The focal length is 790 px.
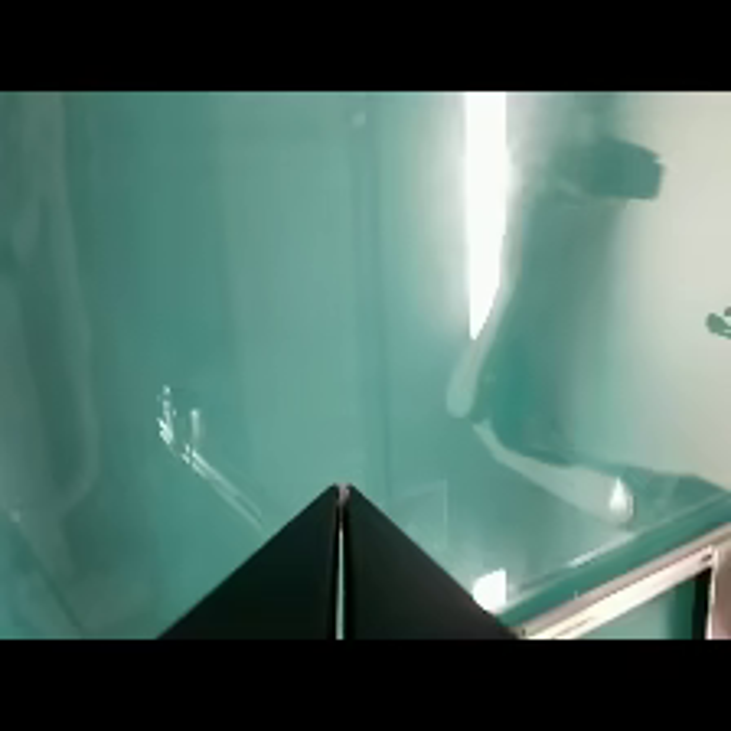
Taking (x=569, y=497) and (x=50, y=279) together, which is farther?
(x=569, y=497)

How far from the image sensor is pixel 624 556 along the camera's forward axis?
0.599 meters

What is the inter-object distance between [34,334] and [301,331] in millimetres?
131

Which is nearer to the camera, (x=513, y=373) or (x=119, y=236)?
(x=119, y=236)

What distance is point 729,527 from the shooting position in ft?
2.134

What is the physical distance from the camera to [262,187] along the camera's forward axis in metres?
0.376

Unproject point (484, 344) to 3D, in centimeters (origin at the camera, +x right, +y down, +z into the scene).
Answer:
(8.6, -2.0, 47.1)

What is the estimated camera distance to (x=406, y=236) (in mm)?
423

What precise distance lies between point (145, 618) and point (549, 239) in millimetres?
317

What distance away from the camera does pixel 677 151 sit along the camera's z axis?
508 mm

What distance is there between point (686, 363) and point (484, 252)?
8.46 inches

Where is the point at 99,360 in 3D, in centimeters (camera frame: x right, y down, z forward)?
(-11.0, -0.8, 35.9)

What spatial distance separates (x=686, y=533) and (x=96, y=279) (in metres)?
0.508

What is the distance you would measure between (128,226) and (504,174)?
0.706ft

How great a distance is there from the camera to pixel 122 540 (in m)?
0.390

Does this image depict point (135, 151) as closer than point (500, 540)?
Yes

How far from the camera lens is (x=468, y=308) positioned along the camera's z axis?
457 mm

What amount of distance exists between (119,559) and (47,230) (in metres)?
0.165

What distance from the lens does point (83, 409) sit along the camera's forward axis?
362mm

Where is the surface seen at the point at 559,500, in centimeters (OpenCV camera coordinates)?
(15.2, 8.5, 54.5)

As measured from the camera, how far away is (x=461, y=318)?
457 mm
